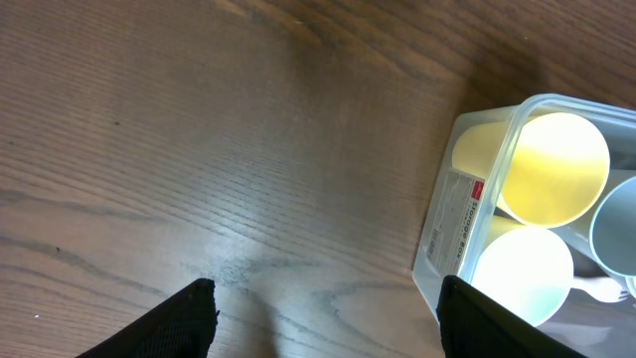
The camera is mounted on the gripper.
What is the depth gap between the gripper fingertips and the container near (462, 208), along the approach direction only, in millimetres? Approximately 126 mm.
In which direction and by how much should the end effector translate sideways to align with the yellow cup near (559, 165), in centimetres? 17.2 cm to the right, roughly.
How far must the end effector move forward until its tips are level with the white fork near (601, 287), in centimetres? 17.0 cm along the approach axis.
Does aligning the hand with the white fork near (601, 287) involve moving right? Yep.
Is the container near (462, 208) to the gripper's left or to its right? The answer is right.
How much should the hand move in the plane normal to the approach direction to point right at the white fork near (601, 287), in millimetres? Go 282 mm to the right and 166 mm down.
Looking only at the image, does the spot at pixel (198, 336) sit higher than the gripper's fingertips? Nope.
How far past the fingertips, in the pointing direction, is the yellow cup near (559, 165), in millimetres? I'd say 140 mm.
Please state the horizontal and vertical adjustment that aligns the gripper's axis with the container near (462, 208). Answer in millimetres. To line the gripper up with the container near (462, 208) in its own frame, it should move 101 mm to the right and 47 mm down.
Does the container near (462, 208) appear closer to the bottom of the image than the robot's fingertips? Nope.
